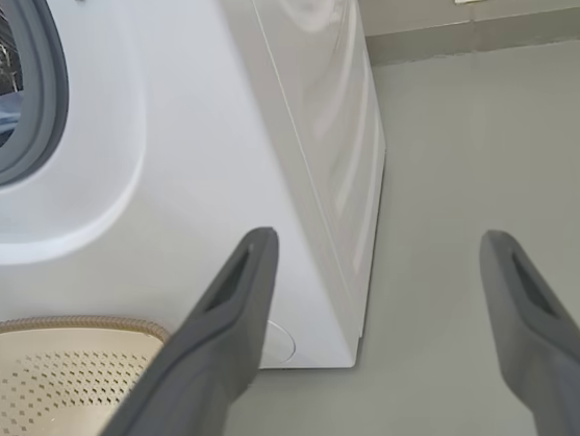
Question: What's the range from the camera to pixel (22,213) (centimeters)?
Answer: 49.1 cm

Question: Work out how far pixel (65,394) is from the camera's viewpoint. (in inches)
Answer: 24.6 in

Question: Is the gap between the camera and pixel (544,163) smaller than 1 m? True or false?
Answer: true

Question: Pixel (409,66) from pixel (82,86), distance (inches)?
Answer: 31.4 in

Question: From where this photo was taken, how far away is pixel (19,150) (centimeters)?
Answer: 43.4 cm

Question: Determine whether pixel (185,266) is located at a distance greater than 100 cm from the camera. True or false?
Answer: false

